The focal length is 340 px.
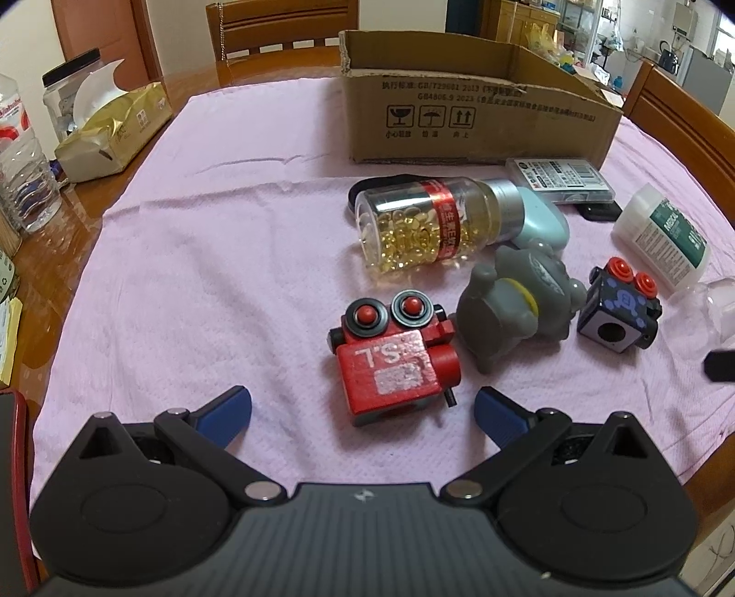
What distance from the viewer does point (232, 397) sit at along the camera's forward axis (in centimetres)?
12.8

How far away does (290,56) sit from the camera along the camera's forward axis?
0.489 meters

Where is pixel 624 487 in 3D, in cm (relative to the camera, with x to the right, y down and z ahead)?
(5.2, 3.6, 4.6)

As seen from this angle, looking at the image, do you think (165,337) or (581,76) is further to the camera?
(581,76)

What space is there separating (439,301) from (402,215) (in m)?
0.052

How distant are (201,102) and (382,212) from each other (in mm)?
387

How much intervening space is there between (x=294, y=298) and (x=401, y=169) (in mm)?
144

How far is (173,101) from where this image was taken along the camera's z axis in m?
0.390

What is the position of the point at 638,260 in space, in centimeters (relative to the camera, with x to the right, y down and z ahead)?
(22.1, -3.9, 20.7)

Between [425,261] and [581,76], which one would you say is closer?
[425,261]

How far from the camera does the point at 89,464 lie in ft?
0.169

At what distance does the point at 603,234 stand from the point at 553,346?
13.1 centimetres

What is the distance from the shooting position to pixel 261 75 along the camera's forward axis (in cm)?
42.3

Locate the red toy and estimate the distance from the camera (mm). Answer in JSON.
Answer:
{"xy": [395, 356], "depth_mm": 135}

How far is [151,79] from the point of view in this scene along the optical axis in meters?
1.484

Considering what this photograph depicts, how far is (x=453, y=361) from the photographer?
13.7 centimetres

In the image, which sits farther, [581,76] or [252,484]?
[581,76]

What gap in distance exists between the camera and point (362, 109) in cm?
21.7
